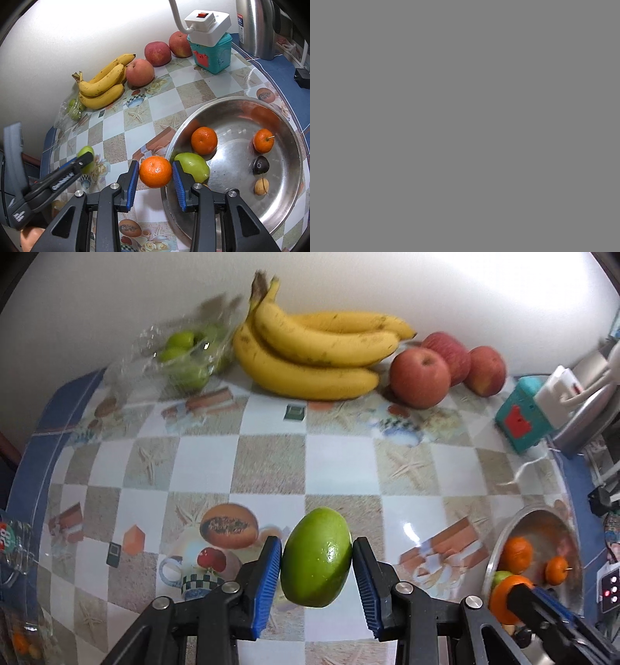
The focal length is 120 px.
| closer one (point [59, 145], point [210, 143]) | point [210, 143] |
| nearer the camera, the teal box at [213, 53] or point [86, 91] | teal box at [213, 53] |
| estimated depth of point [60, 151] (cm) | 35.7 |
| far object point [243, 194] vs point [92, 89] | point [92, 89] |
